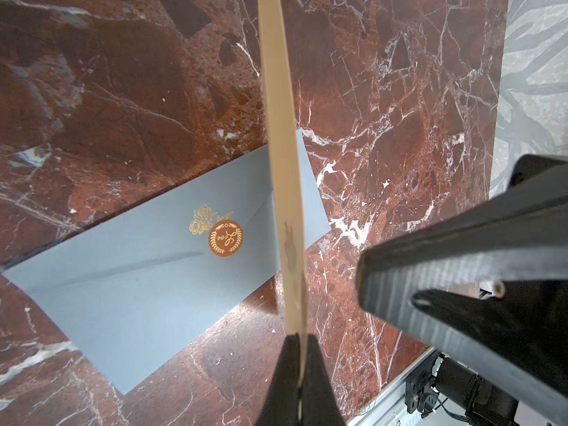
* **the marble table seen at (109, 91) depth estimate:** 15.9 centimeters
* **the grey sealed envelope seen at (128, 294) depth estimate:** 17.7 centimeters
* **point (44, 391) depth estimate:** 16.1 centimeters
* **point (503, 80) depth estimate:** 54.8 centimeters
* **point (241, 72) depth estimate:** 20.0 centimeters
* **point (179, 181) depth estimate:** 18.6 centimeters
